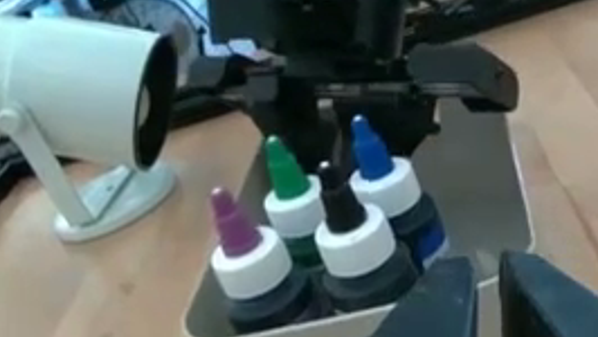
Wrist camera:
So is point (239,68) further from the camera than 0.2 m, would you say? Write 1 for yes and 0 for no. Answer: 1
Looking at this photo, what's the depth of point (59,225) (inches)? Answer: 23.9 in
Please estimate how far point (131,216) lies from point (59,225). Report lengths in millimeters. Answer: 61 mm
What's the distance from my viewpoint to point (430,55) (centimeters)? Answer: 31.6 cm
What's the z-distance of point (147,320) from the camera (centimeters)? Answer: 45.9 cm
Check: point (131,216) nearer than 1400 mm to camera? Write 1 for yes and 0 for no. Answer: 1
